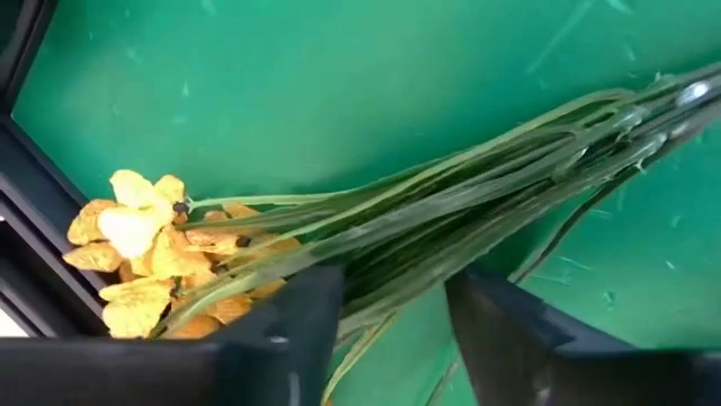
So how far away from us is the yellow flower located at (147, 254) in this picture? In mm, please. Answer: approximately 104 millimetres
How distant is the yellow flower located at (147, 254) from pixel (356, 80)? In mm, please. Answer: approximately 77 millimetres
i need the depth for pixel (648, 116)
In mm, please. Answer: approximately 70 millimetres
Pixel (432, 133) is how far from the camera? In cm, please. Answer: approximately 8.8 centimetres
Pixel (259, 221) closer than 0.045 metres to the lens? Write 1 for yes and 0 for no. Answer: 0
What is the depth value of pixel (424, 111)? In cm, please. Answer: approximately 8.7 centimetres
